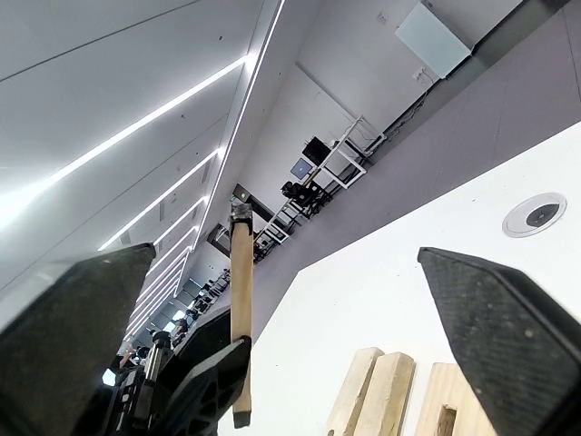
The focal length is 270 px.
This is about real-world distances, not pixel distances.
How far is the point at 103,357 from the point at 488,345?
9.1 cm

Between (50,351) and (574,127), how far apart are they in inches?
18.18

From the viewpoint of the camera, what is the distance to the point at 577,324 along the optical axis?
47mm

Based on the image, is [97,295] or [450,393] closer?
[97,295]

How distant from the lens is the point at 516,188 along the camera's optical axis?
314 millimetres

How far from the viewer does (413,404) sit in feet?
0.765

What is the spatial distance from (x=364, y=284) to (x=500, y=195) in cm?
22.6

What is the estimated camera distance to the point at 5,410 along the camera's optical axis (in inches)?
1.72

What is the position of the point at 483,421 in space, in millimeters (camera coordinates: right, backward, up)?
(115, -162, -112)

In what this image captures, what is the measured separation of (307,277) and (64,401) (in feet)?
2.397

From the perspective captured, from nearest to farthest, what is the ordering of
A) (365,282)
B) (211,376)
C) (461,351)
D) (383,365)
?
(461,351) → (211,376) → (383,365) → (365,282)

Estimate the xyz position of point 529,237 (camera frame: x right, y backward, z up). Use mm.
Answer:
(223, -255, -3)

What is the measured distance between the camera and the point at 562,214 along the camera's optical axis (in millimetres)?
241

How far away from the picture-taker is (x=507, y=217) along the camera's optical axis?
0.296 meters

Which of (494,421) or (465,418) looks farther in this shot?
(465,418)

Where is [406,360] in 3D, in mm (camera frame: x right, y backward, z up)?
(112, -263, -120)

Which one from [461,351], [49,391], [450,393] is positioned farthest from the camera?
[450,393]

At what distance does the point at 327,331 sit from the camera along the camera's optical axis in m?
0.460

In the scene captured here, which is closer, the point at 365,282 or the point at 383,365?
the point at 383,365

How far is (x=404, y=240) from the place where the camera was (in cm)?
45.3

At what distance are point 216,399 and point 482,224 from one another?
1.080 ft

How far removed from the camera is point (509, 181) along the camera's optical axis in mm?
332

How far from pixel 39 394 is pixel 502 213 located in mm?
385
